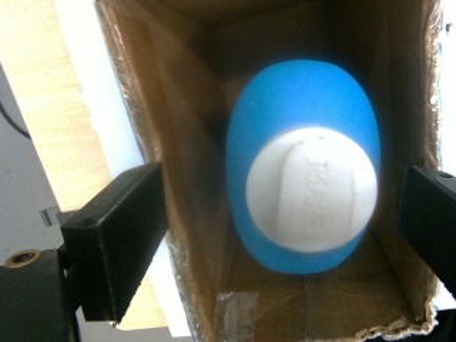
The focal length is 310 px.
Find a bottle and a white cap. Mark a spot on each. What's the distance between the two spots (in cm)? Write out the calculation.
Bottle: at (304, 151), depth ≈ 6.9 cm
White cap: at (311, 190), depth ≈ 7.2 cm
Difference across the image ≈ 0.9 cm
Depth difference = 7.2 - 6.9 = 0.3 cm
Straight-line distance = √(difference across the image² + depth difference²) = √(0.9² + 0.3²) = 0.9 cm
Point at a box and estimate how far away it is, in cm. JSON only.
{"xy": [193, 46], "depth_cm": 18.2}
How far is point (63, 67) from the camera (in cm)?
28.3
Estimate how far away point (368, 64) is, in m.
0.145
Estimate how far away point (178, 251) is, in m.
0.123
